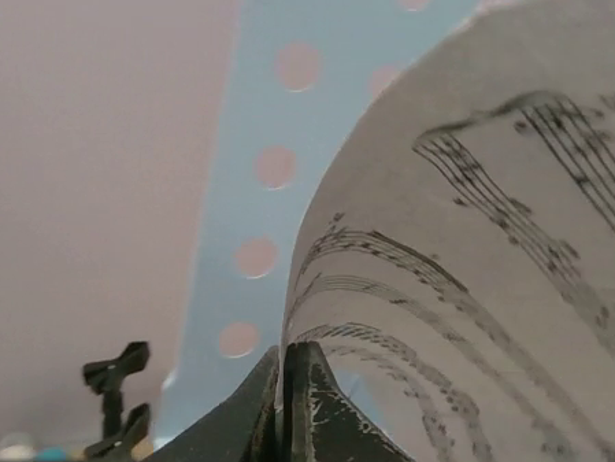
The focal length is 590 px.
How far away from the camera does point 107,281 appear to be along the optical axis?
0.750m

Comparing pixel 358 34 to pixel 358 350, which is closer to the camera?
pixel 358 350

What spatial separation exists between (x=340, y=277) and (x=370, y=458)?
84 mm

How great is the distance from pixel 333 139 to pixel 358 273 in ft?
0.349

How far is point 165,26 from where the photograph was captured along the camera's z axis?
0.636 meters

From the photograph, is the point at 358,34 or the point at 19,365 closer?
the point at 358,34

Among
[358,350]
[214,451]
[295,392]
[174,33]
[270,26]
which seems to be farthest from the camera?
[174,33]

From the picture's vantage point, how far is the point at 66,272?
0.726 metres

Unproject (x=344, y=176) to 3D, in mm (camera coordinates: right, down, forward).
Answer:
(9, -13, 140)

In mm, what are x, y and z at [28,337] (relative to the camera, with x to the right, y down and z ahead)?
(-352, 135, 746)

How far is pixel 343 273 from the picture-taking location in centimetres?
15.9

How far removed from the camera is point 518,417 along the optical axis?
0.162 meters

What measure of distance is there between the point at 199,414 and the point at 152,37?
47.2cm

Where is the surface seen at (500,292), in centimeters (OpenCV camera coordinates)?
(4.9, 1.6, 14.7)

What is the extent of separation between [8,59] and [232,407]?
61.2 centimetres

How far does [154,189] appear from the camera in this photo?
0.715 metres

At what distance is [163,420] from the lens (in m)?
0.282

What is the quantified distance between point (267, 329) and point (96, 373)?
442 millimetres

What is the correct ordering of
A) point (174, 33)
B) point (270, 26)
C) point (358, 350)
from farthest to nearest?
point (174, 33) → point (270, 26) → point (358, 350)

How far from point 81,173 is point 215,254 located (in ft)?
1.570

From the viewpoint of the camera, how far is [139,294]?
30.47 inches

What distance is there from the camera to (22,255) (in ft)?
2.289
